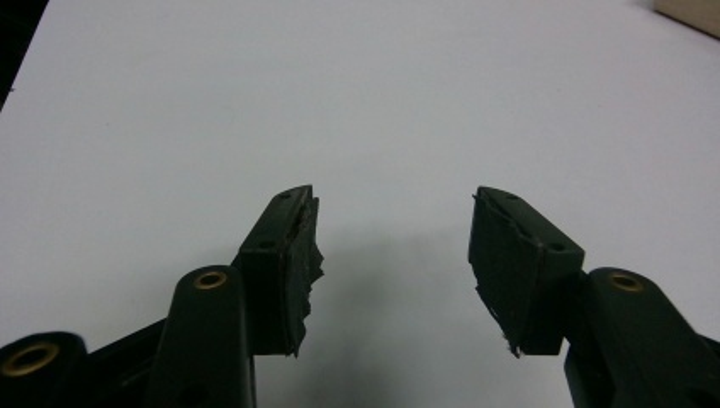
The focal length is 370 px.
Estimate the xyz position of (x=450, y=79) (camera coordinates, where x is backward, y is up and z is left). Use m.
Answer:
(-0.219, 0.074, -0.055)

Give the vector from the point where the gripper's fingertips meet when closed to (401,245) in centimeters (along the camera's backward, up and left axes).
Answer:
(-4.0, -1.1, -0.7)

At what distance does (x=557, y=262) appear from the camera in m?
0.072

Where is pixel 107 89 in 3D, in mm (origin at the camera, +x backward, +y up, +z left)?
(-197, 62, 135)

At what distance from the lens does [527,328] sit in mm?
77

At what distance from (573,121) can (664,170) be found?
0.163 ft

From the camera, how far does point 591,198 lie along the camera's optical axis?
0.173 meters

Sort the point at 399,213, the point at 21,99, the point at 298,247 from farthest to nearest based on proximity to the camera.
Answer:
1. the point at 21,99
2. the point at 399,213
3. the point at 298,247

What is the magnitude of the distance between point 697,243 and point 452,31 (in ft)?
0.599

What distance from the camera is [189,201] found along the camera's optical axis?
0.523ft

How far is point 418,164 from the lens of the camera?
17.9cm

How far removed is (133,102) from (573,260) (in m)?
0.212

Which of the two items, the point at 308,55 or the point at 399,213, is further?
the point at 308,55

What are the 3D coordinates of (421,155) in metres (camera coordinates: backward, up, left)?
(-0.182, 0.024, -0.032)

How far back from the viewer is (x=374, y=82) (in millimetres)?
213

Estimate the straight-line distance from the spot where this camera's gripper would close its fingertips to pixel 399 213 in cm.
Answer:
5.0

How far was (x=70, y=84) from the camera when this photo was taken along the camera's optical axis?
0.198 meters

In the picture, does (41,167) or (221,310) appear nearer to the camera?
(221,310)

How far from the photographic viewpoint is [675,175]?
183mm

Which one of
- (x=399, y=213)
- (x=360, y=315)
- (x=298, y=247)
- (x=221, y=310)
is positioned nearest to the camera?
(x=221, y=310)

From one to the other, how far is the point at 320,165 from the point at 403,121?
0.053m

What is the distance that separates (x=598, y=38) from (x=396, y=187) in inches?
7.96

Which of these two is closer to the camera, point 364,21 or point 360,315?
point 360,315

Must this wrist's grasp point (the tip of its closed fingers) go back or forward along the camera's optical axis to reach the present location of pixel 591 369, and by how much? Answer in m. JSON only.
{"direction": "back", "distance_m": 0.048}

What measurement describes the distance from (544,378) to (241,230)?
0.125 m

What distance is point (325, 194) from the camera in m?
0.166

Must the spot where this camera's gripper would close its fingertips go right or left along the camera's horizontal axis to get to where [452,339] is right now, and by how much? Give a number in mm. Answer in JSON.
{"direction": "right", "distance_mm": 23}
